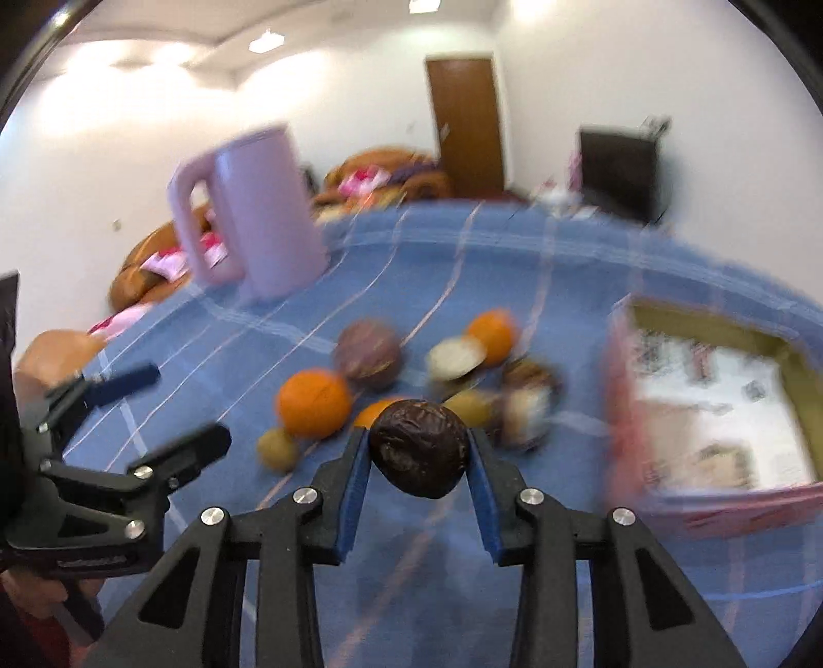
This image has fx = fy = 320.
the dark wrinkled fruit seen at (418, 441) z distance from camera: 10.1 cm.
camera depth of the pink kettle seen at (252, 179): 28.4 cm.
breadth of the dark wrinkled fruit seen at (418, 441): 3.5 cm.
